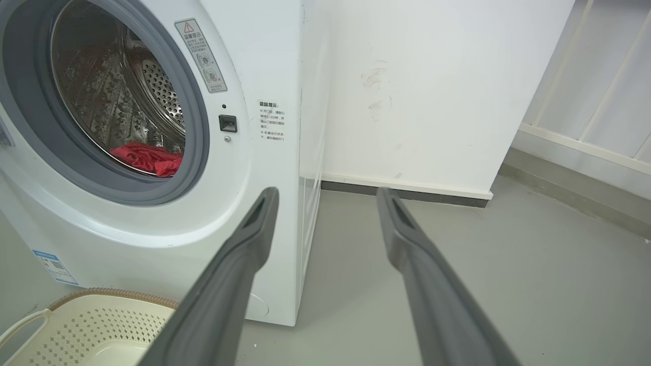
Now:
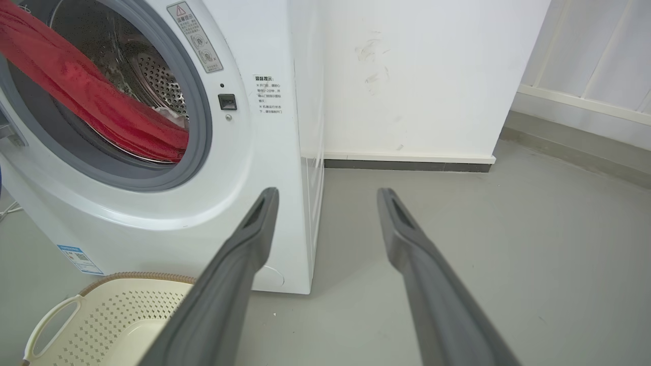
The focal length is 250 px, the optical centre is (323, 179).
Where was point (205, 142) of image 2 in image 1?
[200, 160]
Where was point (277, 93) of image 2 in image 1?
[281, 121]
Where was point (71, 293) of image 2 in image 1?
[40, 305]
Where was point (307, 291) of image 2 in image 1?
[292, 322]
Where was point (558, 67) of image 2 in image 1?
[557, 109]
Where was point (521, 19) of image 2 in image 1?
[525, 62]
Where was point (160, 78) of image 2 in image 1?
[163, 86]
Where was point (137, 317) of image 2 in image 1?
[108, 336]
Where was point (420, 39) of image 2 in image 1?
[426, 72]
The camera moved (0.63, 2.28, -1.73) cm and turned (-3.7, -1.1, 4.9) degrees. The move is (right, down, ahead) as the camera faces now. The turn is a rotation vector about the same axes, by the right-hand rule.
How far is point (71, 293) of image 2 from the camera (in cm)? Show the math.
Same point in image 1: (40, 305)
Lens distortion: too large to triangulate
Depth ≈ 62.3 cm
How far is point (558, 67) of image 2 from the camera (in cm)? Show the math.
Same point in image 1: (557, 109)
Lens distortion: too large to triangulate
Depth ≈ 114.3 cm
